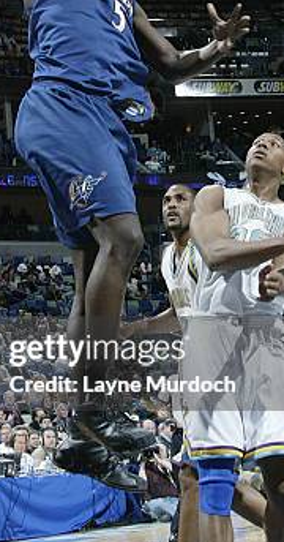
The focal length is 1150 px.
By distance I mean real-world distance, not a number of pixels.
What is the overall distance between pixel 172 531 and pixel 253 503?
4571 millimetres

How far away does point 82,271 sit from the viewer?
416cm

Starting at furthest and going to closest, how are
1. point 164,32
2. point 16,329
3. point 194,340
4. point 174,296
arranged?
1. point 164,32
2. point 16,329
3. point 174,296
4. point 194,340

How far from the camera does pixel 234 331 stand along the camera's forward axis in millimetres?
5468

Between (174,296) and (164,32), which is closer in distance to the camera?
(174,296)

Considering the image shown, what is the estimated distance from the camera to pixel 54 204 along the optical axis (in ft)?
13.3

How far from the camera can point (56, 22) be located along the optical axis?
4143 mm

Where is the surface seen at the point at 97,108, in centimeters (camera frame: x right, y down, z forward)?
(-16, -57, 404)

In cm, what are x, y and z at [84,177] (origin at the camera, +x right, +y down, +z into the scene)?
(-20, -32, 392)

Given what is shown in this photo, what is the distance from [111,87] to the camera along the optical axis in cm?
412

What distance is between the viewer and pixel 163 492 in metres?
12.8

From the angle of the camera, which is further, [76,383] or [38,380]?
[38,380]

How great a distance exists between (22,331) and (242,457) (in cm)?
1341

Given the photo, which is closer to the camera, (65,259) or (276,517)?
(276,517)

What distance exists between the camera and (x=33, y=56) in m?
4.27

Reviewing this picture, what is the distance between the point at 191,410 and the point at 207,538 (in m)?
0.57

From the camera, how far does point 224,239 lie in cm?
501

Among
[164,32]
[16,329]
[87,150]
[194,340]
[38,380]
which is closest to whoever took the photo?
[87,150]

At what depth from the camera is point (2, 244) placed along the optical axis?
25300 millimetres

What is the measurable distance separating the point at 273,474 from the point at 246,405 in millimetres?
357

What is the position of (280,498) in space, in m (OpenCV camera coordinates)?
(0.66, 1.08, 5.54)

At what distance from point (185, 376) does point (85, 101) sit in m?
1.87

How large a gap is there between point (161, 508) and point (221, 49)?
9.29 meters
